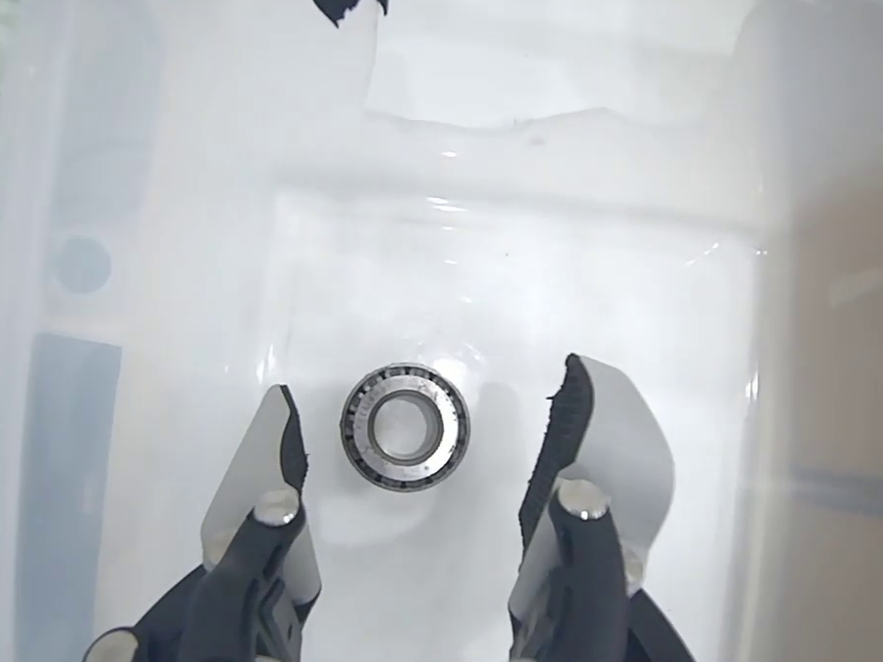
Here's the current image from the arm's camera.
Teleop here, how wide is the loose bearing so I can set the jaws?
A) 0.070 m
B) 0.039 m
B
